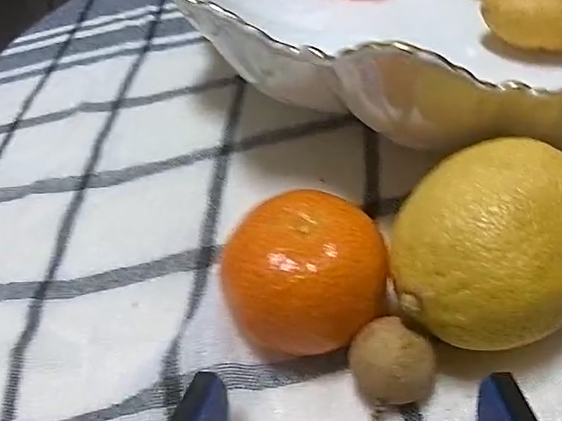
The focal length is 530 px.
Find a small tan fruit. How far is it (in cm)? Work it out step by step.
Pixel: (389, 355)
Edges: (383, 316), (401, 405)
Size in pixels = sqrt((401 - 383)^2 + (405 - 316)^2) = 91 px
True size: about 2.3 cm
Distance = focal length * true size / size in pixels = 530 * 2.3 / 91 = 13.4 cm
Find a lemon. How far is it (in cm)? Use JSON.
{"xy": [503, 235], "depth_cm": 11.5}
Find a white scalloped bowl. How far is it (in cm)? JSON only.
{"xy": [408, 58], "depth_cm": 12.4}
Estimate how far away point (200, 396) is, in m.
0.10
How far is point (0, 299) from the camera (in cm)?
15.9
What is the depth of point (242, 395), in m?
0.14
